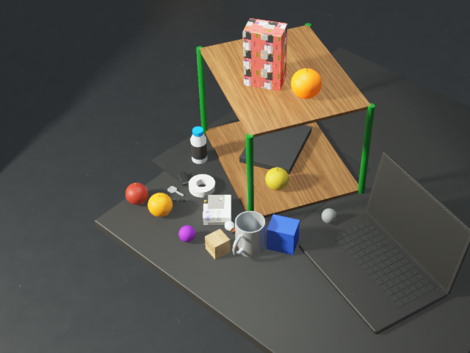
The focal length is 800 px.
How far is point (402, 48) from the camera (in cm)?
383.7
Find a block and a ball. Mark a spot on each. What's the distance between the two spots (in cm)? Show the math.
Block: at (283, 234), depth: about 197.7 cm
Ball: at (186, 234), depth: about 202.8 cm
Difference in the image plane: about 24.0 cm
Depth difference = 202.8 - 197.7 = 5.1 cm
Total distance = sqrt(difference in the image plane^2 + depth difference^2) = sqrt(24.0^2 + 5.1^2) = 24.5 cm
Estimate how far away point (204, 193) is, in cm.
216.5
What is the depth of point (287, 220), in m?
2.00
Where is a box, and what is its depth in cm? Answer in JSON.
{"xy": [278, 148], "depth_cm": 227.0}
